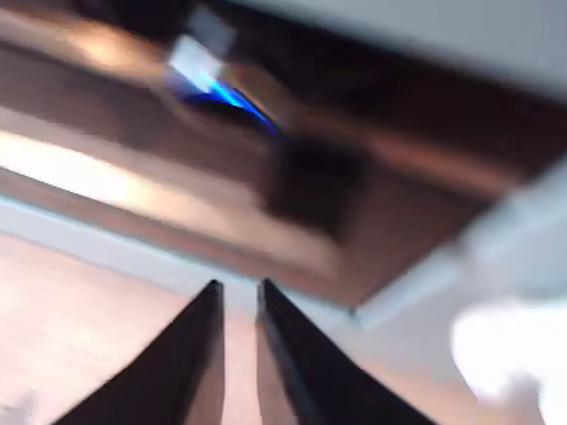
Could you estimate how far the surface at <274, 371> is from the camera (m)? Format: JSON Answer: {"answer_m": 0.104}
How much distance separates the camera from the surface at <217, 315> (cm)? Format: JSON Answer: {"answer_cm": 11.5}
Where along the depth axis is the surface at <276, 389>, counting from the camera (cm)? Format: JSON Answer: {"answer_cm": 10.4}
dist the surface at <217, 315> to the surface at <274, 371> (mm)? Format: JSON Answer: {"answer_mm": 16}
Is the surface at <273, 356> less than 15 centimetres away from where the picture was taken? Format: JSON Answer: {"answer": true}
